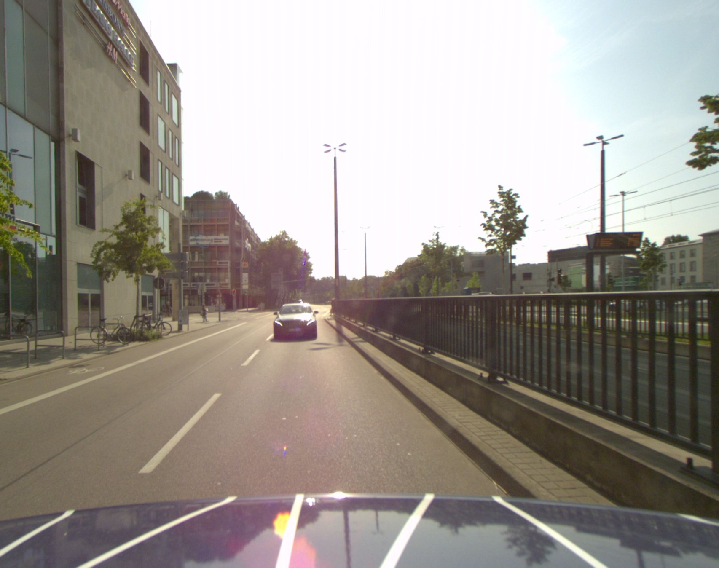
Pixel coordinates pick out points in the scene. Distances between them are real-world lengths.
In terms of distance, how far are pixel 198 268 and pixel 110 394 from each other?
2661 inches

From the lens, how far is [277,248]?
78.2 m

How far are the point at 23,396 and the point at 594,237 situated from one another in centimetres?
1775

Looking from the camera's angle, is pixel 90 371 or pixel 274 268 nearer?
pixel 90 371

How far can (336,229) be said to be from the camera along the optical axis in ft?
110

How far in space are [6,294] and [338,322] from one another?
16.4 metres

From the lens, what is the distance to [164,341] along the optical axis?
54.7 feet

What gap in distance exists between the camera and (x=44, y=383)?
7.86 meters

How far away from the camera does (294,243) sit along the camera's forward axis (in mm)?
77137

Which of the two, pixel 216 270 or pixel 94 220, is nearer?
pixel 94 220

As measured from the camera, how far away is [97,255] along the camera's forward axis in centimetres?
1630

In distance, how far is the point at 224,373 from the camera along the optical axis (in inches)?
344

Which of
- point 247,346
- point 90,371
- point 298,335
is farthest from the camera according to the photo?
point 298,335

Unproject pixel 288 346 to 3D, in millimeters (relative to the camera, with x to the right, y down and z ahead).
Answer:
(-2609, 2271, 13574)

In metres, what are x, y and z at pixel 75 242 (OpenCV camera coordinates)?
(-13.68, -2.05, 16.67)

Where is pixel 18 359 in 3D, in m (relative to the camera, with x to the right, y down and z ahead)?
(-10.66, 2.35, 10.40)

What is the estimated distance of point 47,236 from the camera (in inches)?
593

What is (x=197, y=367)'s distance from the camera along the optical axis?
966cm

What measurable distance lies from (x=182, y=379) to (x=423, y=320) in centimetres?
539

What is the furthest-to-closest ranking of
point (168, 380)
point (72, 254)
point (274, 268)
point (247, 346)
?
point (274, 268) > point (72, 254) > point (247, 346) > point (168, 380)

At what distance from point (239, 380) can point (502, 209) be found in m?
15.5

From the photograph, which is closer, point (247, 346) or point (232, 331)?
point (247, 346)

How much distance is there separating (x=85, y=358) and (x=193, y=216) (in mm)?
64373
